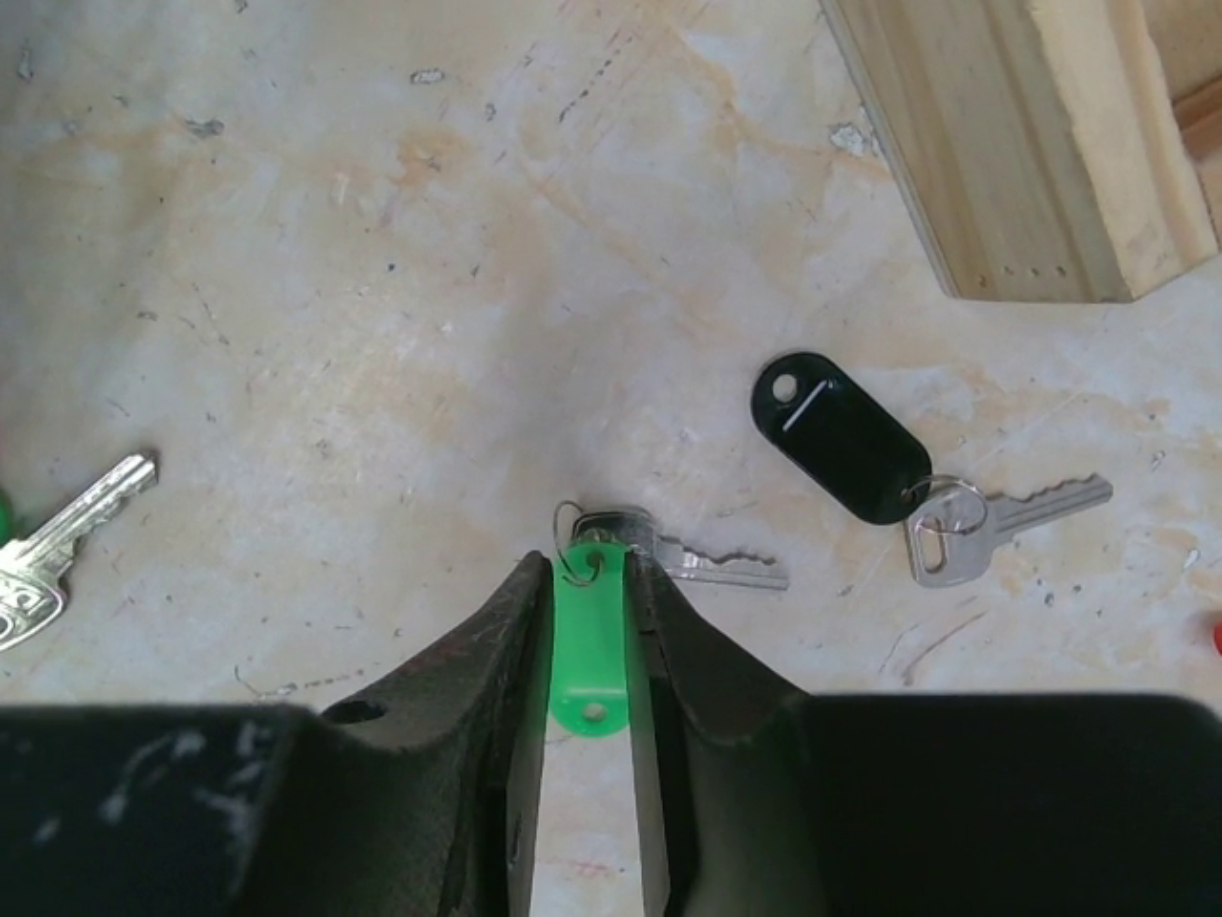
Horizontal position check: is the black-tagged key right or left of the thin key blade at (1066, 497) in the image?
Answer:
Left.
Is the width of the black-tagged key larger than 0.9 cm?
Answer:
Yep.
